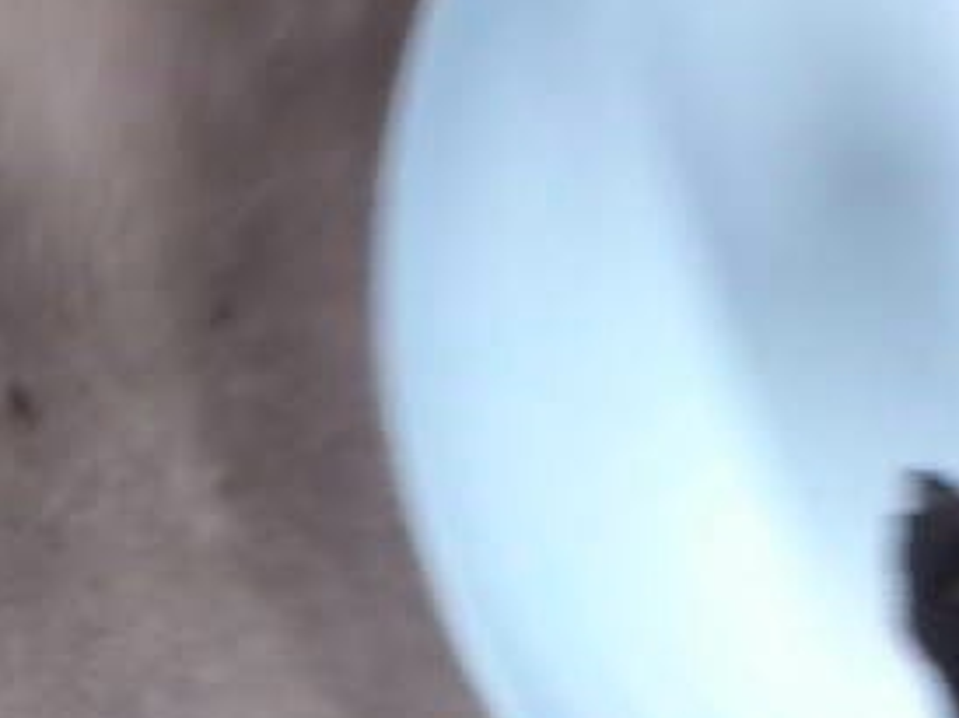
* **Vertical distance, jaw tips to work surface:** 8.4 centimeters
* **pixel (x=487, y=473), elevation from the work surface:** 1.5 centimeters
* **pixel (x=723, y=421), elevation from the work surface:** 0.0 centimeters
